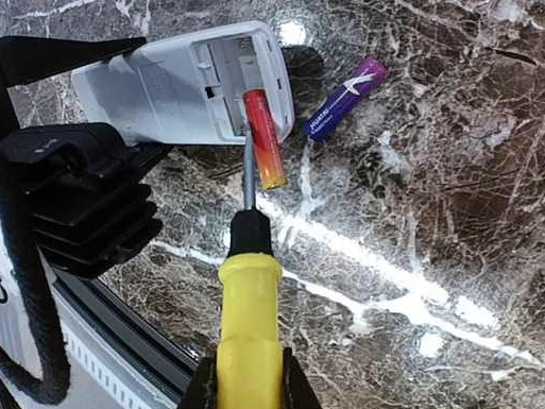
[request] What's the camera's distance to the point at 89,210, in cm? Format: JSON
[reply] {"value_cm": 6.8}
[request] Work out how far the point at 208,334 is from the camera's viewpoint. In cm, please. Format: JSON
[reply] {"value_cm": 21.4}
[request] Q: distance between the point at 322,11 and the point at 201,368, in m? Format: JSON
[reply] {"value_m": 0.146}
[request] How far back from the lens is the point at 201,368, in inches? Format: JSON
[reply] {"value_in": 3.1}
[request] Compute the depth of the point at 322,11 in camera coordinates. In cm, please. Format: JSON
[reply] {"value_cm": 14.5}
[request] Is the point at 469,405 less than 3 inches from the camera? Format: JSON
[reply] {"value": false}
